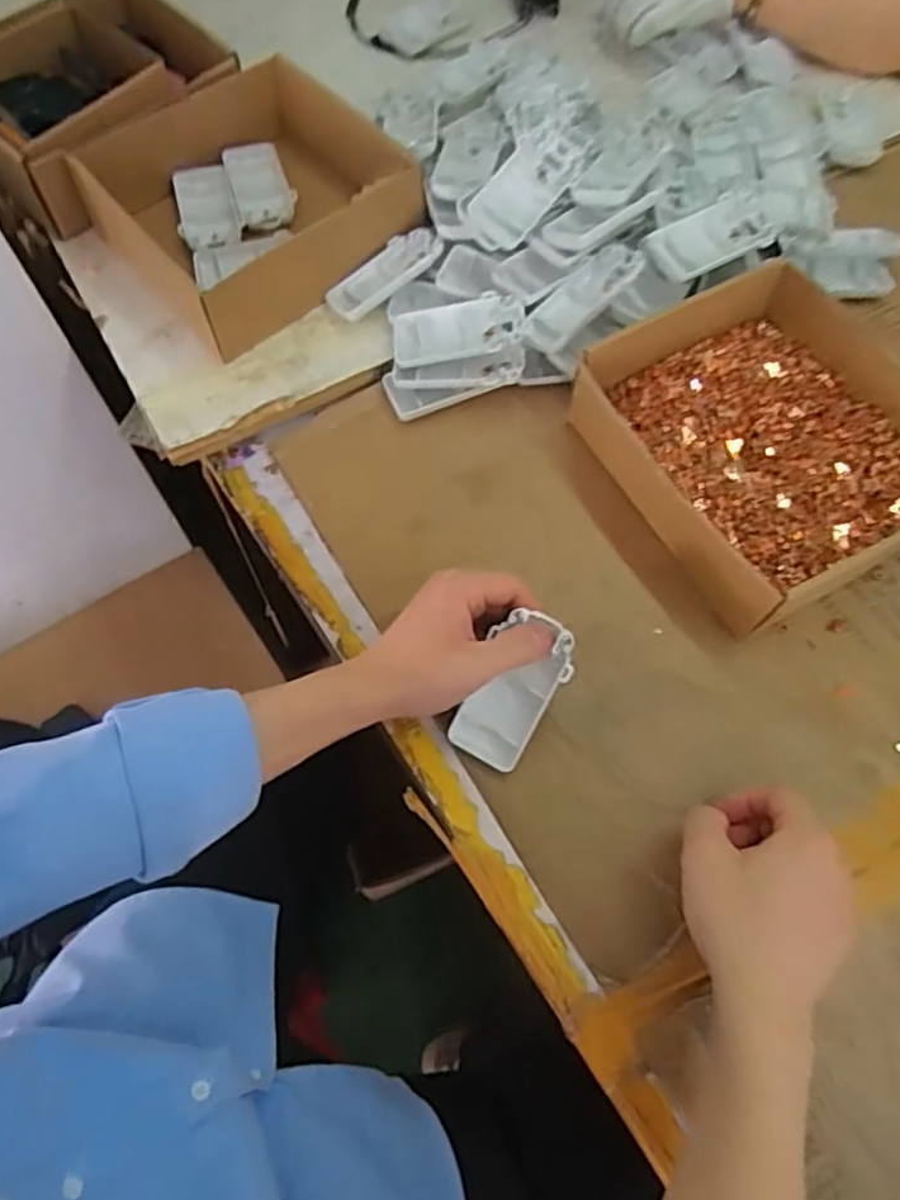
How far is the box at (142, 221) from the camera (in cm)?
61.5
